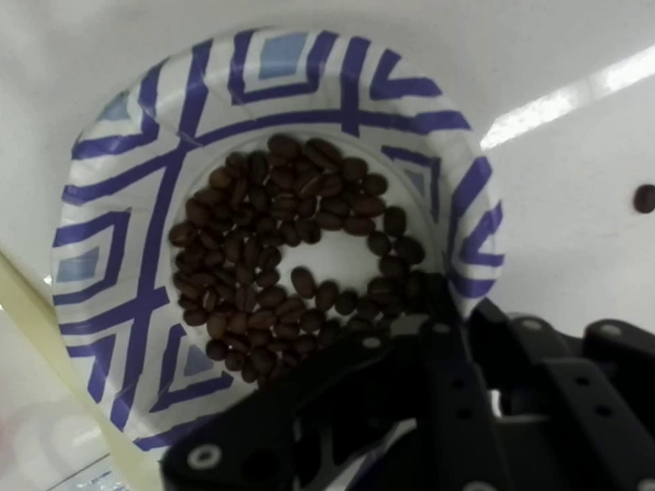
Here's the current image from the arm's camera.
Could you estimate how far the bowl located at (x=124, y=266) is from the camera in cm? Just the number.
17.4
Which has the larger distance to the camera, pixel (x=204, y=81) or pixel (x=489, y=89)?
pixel (x=489, y=89)
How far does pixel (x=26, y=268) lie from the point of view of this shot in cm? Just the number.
19.5
